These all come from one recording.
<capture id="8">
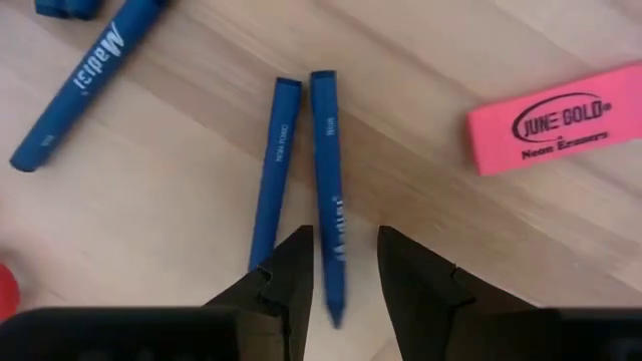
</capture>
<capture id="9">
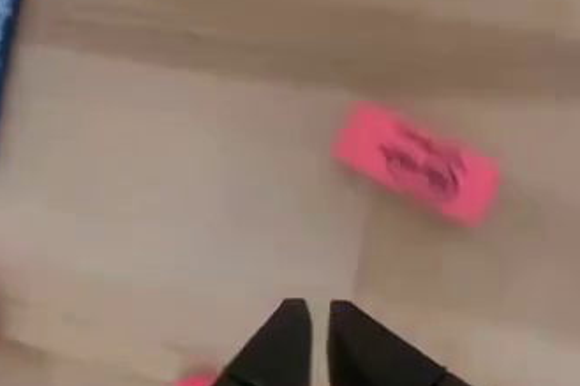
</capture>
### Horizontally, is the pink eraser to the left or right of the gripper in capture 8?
right

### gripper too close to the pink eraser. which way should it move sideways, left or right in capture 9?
left

